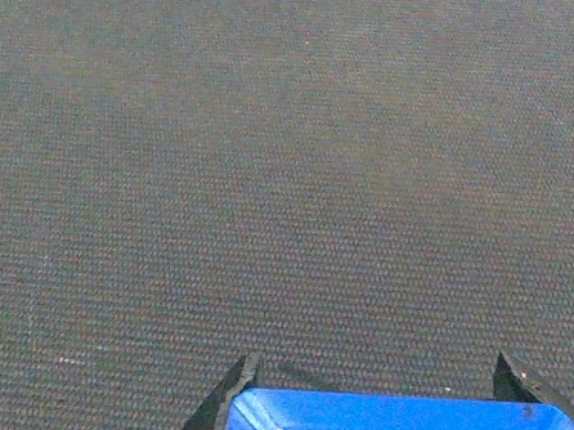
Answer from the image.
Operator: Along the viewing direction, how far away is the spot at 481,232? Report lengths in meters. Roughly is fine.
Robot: 0.16 meters.
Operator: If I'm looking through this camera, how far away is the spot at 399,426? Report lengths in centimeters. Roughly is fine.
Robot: 6 centimeters.
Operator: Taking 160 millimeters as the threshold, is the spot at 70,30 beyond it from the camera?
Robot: Yep.
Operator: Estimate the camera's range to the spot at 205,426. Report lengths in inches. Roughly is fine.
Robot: 3 inches.
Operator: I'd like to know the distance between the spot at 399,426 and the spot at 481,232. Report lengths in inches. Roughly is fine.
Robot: 4 inches.
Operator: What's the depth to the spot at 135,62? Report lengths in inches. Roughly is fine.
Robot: 9 inches.
